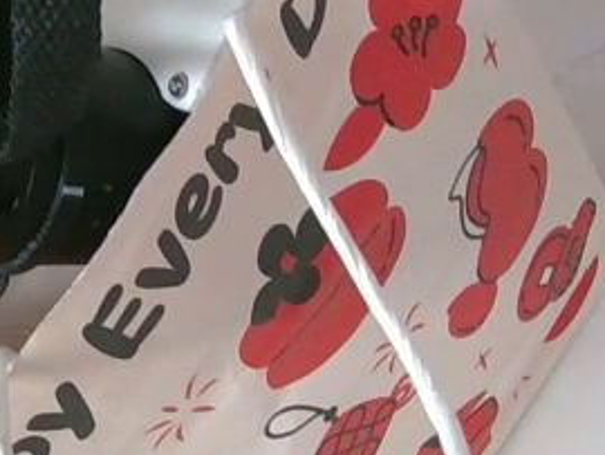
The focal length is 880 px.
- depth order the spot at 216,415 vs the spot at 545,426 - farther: the spot at 545,426
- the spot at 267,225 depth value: 182 mm
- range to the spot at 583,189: 320 mm
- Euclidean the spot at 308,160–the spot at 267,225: 16 mm
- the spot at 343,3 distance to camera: 182 mm
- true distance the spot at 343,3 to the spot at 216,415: 92 mm
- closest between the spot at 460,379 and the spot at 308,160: the spot at 308,160
